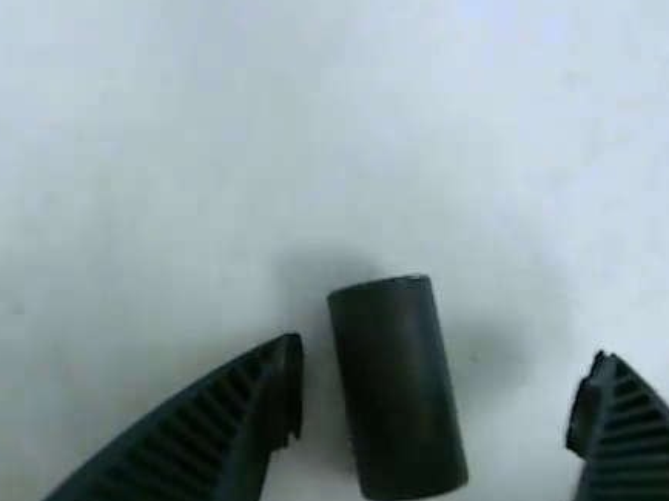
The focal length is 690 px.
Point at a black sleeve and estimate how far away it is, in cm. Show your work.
Pixel: (398, 387)
Edges: (377, 281), (417, 500)
Size in pixels = √((417 - 377)² + (500 - 281)²) = 223 px
True size ≈ 4.2 cm
Depth = focal length × true size / size in pixels = 690 × 4.2 / 223 = 13.0 cm
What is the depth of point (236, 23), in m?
0.16
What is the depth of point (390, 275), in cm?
15.9
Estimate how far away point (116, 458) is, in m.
0.09
